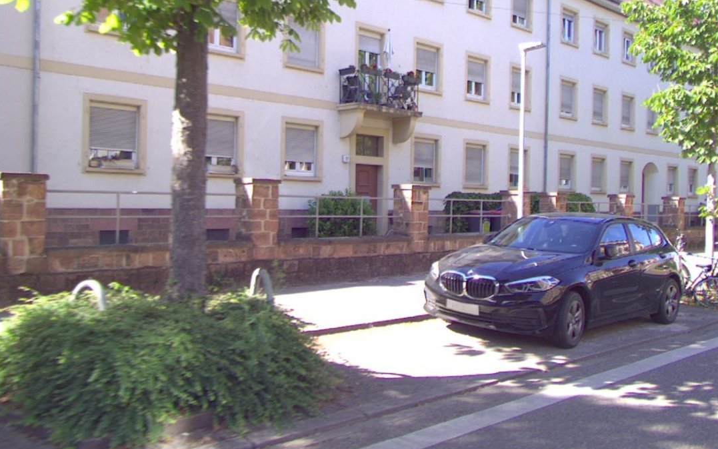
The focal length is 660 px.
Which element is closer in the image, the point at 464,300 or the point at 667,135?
the point at 464,300

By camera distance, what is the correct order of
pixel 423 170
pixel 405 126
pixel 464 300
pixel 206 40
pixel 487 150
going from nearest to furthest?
1. pixel 206 40
2. pixel 464 300
3. pixel 405 126
4. pixel 423 170
5. pixel 487 150

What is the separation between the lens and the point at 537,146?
26.5 metres

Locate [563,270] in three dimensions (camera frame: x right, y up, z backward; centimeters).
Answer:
(224, -48, -744)

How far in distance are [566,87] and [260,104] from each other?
15.9 meters

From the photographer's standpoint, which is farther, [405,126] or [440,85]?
[440,85]

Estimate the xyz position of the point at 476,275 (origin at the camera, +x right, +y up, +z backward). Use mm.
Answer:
(1304, -541, -7524)

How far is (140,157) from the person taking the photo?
15173mm

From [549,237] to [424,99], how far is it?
14.1m

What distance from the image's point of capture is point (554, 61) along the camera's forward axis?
2720cm

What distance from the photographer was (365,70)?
61.3 ft

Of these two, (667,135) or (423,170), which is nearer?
(667,135)

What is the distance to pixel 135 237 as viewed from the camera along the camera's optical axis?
1513 cm

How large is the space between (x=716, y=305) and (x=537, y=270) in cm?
505

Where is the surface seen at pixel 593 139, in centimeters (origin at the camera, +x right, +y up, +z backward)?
(1019, 360, -2950)

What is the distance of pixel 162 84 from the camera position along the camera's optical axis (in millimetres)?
15434

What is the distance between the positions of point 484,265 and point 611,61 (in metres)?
26.2

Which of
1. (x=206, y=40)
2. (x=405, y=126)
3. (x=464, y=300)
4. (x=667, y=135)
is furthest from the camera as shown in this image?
(x=405, y=126)

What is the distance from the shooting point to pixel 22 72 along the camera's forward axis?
43.5 ft

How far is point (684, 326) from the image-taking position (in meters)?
9.05

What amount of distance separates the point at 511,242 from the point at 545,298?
4.84 feet

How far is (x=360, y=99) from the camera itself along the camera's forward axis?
755 inches

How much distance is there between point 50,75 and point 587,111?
2278 centimetres
